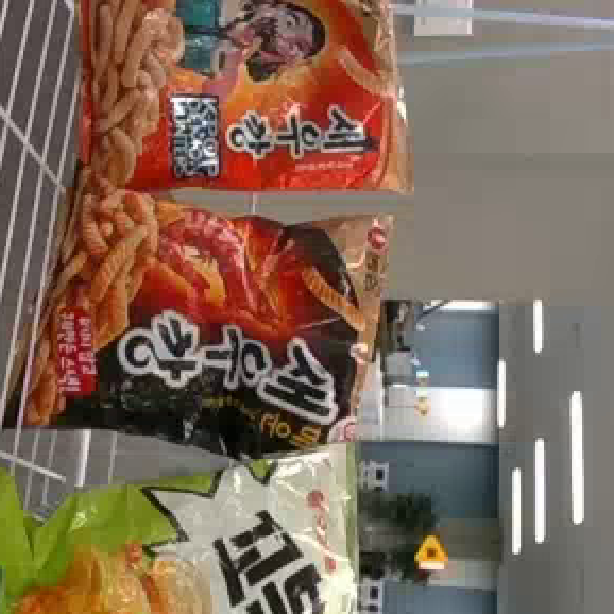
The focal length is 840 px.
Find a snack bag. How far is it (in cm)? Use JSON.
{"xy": [236, 75], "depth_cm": 52.3}
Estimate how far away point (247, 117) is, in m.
0.530
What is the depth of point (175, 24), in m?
0.504
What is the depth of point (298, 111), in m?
0.535
